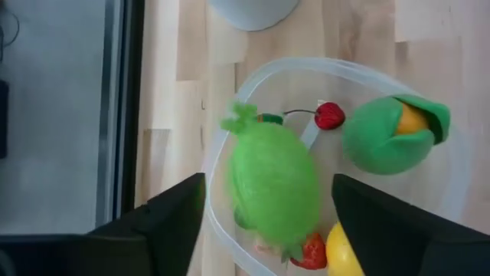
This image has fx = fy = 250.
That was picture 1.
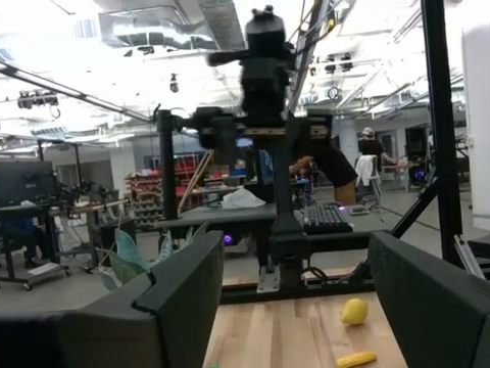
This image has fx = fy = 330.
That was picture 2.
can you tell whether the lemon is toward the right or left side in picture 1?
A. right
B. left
A
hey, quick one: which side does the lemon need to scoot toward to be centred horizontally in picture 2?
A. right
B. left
B
